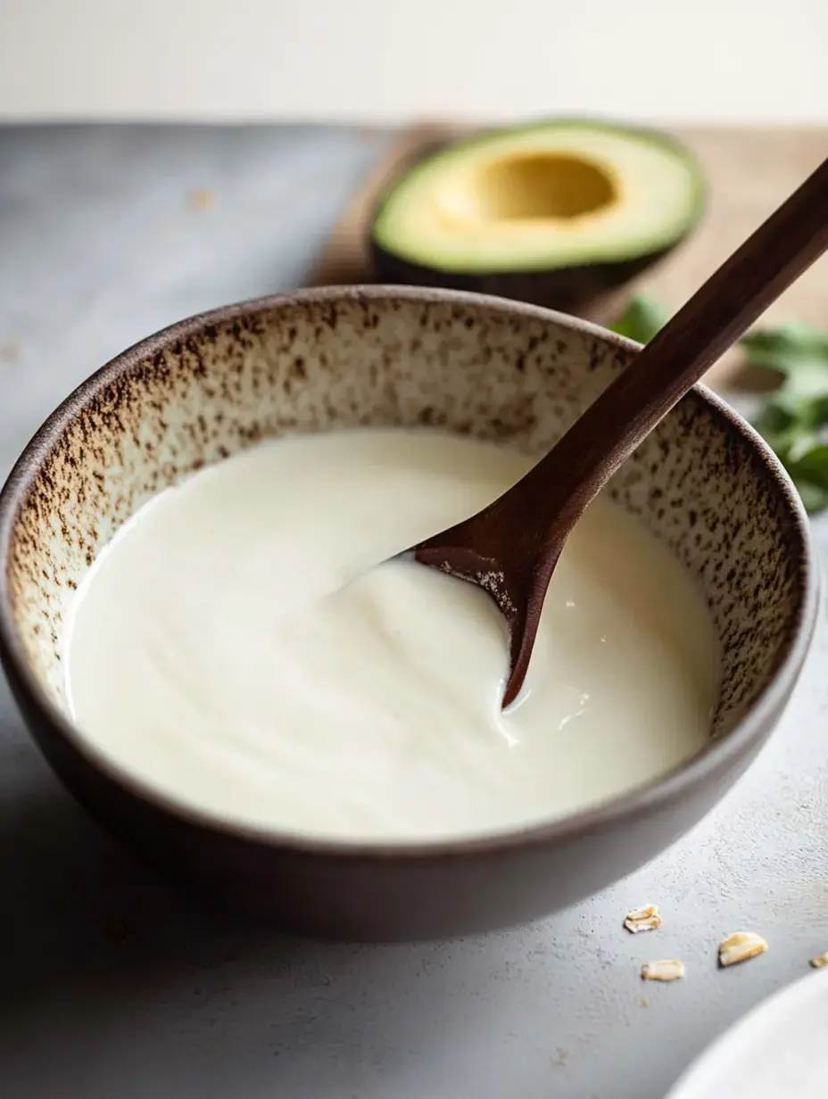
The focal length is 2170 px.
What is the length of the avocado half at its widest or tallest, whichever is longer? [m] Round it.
0.10

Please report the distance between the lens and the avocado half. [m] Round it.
0.67

